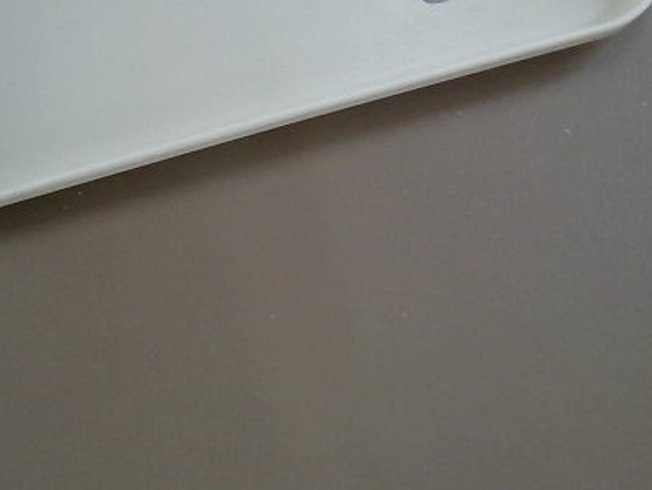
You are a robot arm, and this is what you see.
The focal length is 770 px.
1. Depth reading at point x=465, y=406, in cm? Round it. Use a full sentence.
Point x=465, y=406 is at a depth of 27 cm.
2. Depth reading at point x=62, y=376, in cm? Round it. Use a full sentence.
Point x=62, y=376 is at a depth of 26 cm.
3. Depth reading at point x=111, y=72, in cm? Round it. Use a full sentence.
Point x=111, y=72 is at a depth of 29 cm.
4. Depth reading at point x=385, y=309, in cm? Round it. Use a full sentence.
Point x=385, y=309 is at a depth of 27 cm.
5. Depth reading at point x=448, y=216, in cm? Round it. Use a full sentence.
Point x=448, y=216 is at a depth of 28 cm.
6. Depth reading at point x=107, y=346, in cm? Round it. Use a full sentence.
Point x=107, y=346 is at a depth of 27 cm.
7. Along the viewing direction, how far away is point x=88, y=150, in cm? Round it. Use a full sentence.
The estimated depth of point x=88, y=150 from the camera is 29 cm.
